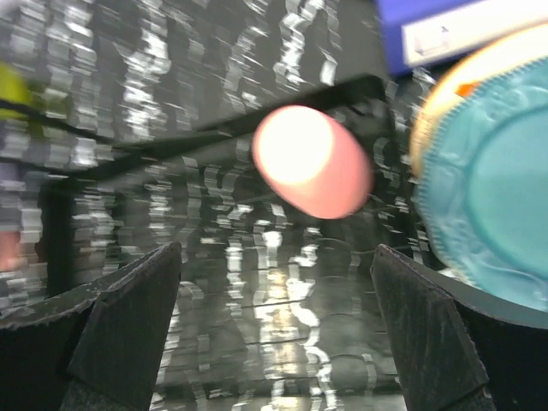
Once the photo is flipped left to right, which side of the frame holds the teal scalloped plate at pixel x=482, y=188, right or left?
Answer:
Left.
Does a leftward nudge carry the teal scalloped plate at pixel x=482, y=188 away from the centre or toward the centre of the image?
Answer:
Toward the centre.
